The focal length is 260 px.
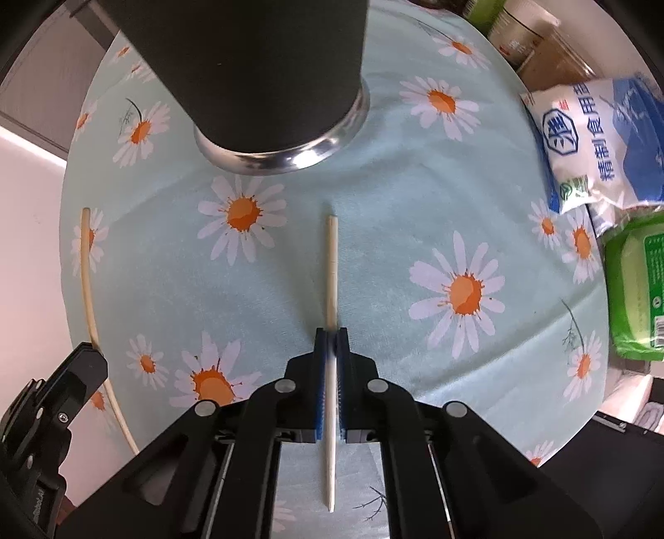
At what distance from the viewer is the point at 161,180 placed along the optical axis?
0.140 metres

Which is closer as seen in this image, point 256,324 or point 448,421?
point 448,421

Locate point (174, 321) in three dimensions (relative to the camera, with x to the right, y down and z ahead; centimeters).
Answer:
(-9.5, 2.9, 13.4)

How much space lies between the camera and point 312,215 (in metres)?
0.134

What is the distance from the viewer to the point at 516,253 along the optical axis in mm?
128

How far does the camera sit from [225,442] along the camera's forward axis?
6.1 centimetres

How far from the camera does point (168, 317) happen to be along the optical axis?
5.27 inches

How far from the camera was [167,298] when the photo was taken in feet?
0.442

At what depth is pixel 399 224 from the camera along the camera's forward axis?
0.132 meters

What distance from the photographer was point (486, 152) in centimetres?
13.2

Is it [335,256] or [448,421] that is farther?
[335,256]

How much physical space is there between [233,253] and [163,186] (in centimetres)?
7.7

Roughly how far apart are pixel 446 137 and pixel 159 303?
0.211 meters

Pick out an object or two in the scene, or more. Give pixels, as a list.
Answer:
- holder [257, 74]
- green pack [639, 290]

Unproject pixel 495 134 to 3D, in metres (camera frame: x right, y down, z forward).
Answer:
(0.119, -0.100, 0.133)

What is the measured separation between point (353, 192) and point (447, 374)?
0.115m

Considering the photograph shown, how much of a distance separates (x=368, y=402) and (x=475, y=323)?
0.089 m
